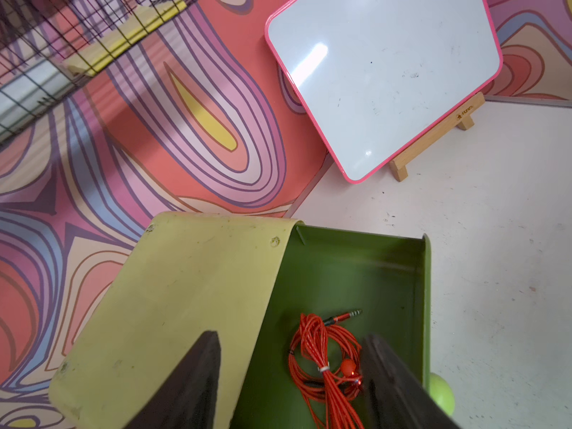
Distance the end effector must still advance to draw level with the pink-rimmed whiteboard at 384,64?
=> That'd be 0.38 m.
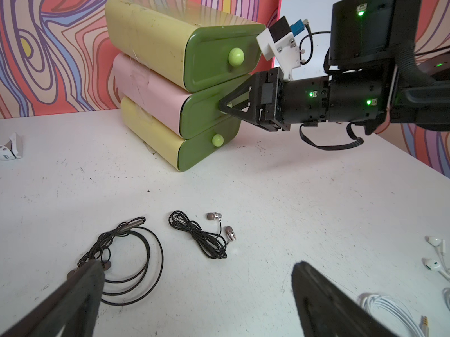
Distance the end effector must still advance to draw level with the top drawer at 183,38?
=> That'd be 0.20 m.
